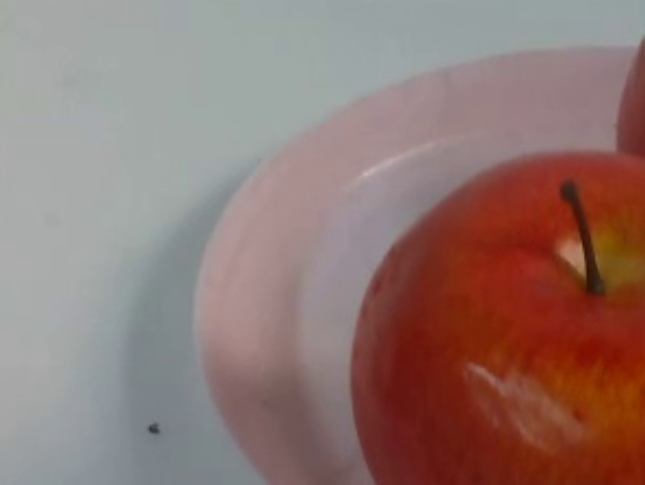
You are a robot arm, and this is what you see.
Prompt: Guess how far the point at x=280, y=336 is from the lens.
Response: It's 29.0 centimeters away.

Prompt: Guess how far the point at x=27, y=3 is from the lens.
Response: It's 42.3 centimeters away.

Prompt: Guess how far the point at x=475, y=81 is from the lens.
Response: It's 33.9 centimeters away.

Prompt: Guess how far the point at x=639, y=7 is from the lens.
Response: It's 39.4 centimeters away.

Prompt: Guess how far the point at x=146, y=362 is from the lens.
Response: It's 29.4 centimeters away.

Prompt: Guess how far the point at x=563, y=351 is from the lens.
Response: It's 18.7 centimeters away.

